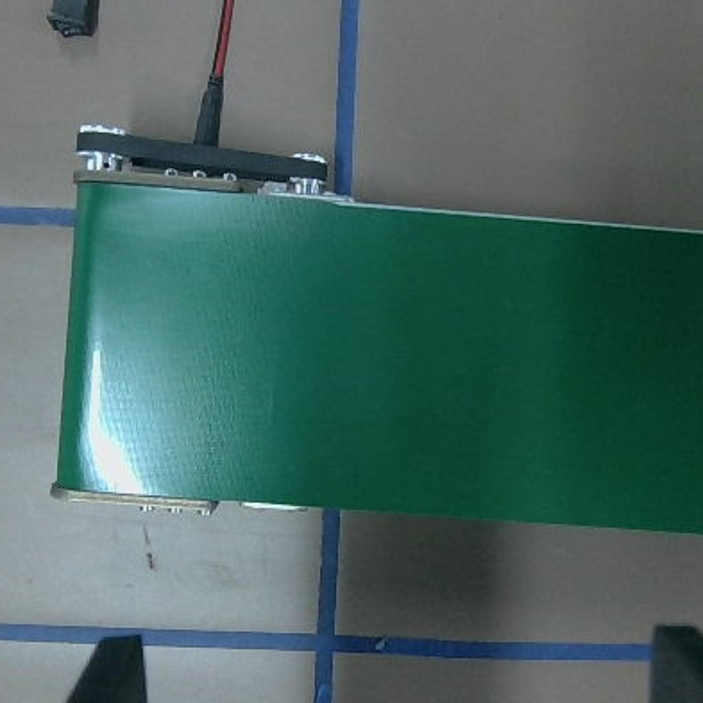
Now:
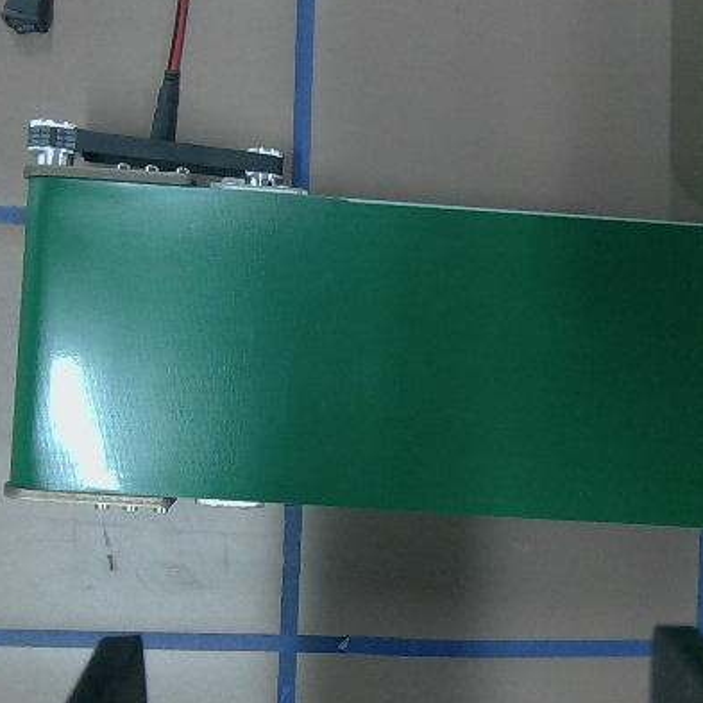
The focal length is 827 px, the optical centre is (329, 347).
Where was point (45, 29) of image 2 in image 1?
[91, 32]
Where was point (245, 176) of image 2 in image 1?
[290, 182]
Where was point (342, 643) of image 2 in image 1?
[378, 643]
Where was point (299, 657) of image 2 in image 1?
[335, 656]
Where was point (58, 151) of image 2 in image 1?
[107, 156]
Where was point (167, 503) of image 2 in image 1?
[211, 505]
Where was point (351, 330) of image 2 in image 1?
[396, 336]
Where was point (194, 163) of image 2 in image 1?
[240, 169]
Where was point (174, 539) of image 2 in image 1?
[213, 539]
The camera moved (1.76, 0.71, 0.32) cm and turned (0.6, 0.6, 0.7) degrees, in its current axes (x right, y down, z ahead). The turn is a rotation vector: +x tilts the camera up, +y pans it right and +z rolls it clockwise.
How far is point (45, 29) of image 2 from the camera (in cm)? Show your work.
Match in image 1: (91, 32)
Lens distortion: small
Without the rotation = (91, 32) rotated by (-0.6, -0.6, -0.7) degrees = (79, 44)
Parallax in x = 79 − 45 = 34 px
Pixels from centre = 79 − 329 = -250 px
Depth = (focal length × move right − pixels from centre × move ahead) ÷ parallax = (827 × 1.76 − (-250) × 0.32) ÷ 34 = (1455.52 − (-80)) ÷ 34 = 1535.52 ÷ 34 = 45.2 cm
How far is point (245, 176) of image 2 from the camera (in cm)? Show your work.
Match in image 1: (290, 182)
Lens distortion: small
Without the rotation = (290, 182) rotated by (-0.6, -0.6, -0.7) degrees = (279, 191)
Parallax in x = 279 − 245 = 34 px
Pixels from centre = 279 − 329 = -50 px
Depth = (focal length × move right − pixels from centre × move ahead) ÷ parallax = (827 × 1.76 − (-50) × 0.32) ÷ 34 = (1455.52 − (-16)) ÷ 34 = 1471.52 ÷ 34 = 43.3 cm
